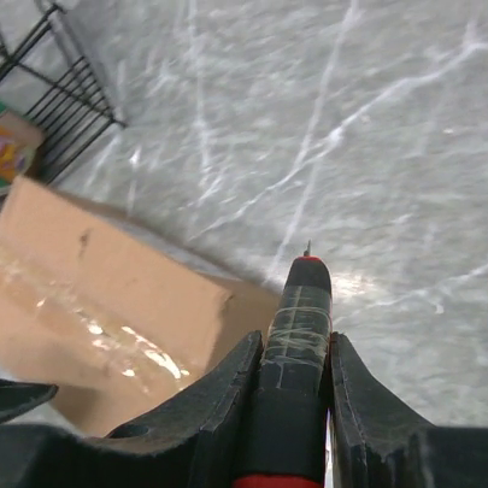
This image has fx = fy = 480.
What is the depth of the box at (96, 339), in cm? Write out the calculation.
Real size ≈ 15.7 cm
Edge pixels: (60, 411), (145, 245)
Size in pixels = √((145 − 60)² + (411 − 245)²) = 186 px
Depth = focal length × real size / size in pixels = 480 × 15.7 / 186 = 40.5 cm
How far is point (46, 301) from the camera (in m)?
0.41
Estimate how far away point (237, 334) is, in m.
0.37
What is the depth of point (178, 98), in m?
0.51
